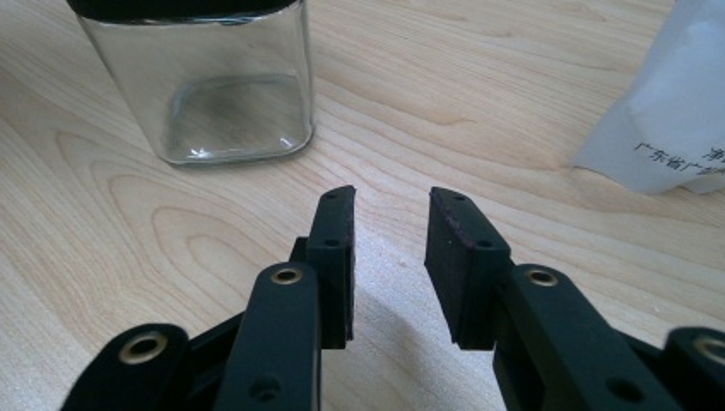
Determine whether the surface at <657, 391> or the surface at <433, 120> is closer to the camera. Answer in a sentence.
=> Weighing the surface at <657, 391> against the surface at <433, 120> for camera distance, the nearer is the surface at <657, 391>.
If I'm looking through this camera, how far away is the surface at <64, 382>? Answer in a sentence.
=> The surface at <64, 382> sits 10.9 cm from the camera.
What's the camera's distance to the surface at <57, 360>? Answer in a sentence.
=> The depth of the surface at <57, 360> is 11.3 cm.
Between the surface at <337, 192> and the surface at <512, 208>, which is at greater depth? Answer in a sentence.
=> Comparing how far the surface at <337, 192> and the surface at <512, 208> are from the camera, the farther is the surface at <512, 208>.
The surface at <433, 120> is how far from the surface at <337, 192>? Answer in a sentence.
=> The surface at <337, 192> and the surface at <433, 120> sit about 10.2 cm from each other.
